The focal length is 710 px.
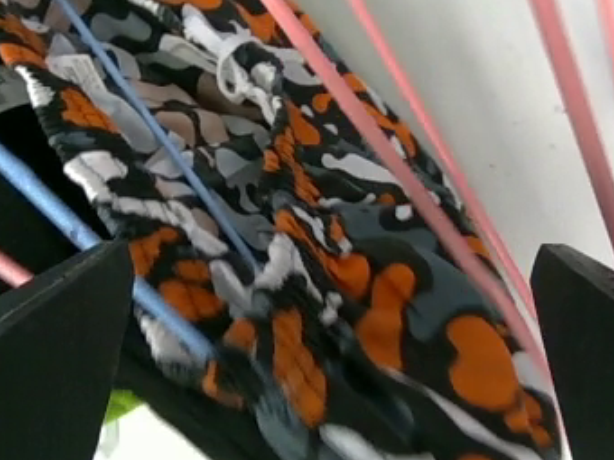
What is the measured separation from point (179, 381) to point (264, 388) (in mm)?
25

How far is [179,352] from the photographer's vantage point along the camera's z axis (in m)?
0.201

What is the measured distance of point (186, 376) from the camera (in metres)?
0.203

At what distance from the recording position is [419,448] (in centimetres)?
20.4

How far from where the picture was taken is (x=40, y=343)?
110mm

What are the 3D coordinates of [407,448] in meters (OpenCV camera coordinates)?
(0.028, 0.062, 0.203)

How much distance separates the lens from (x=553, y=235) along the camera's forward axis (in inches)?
20.13

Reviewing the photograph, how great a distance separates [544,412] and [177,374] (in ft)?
0.372

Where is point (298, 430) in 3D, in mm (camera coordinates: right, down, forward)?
(-3, 55, 196)

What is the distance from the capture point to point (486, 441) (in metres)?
0.209

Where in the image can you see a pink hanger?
[403,87]

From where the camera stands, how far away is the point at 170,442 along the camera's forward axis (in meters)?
0.627

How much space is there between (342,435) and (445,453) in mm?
31

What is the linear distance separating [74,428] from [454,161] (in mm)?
457

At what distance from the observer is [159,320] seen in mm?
202

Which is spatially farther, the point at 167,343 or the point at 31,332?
the point at 167,343
